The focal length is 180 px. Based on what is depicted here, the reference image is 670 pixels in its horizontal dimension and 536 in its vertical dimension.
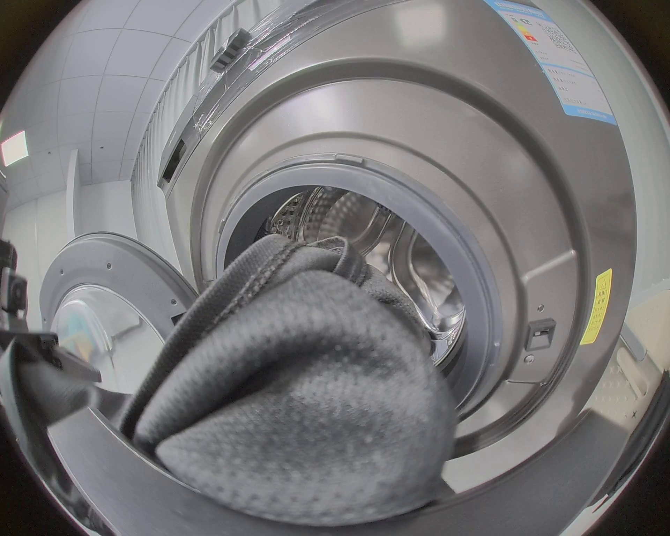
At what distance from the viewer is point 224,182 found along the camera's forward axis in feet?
0.580

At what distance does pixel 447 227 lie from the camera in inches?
3.64

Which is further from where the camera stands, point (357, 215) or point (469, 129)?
point (357, 215)

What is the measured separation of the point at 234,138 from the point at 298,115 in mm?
85

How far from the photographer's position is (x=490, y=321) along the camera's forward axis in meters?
0.091

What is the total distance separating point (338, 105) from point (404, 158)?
61 millimetres

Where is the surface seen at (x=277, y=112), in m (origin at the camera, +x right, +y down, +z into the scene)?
(-0.049, -0.132, 0.121)

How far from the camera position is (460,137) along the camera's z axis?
76mm

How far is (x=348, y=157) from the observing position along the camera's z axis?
0.106 meters

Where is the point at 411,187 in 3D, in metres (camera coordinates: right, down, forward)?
(0.044, -0.047, 0.096)

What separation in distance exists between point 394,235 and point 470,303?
0.302 meters

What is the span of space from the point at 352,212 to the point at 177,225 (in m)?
0.365

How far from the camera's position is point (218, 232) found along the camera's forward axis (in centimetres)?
19.3

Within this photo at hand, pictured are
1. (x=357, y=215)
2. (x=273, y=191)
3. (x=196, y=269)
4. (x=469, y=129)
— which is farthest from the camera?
(x=357, y=215)

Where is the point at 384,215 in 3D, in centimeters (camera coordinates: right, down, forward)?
(10.8, -11.7, 38.6)

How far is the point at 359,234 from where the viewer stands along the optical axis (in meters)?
0.420

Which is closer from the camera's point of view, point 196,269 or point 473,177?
point 473,177

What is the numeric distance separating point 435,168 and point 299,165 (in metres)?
0.093

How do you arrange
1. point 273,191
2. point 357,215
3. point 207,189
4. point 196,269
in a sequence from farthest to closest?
1. point 357,215
2. point 196,269
3. point 207,189
4. point 273,191

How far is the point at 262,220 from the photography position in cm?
20.8

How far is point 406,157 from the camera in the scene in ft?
0.316

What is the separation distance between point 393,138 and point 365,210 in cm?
31.6
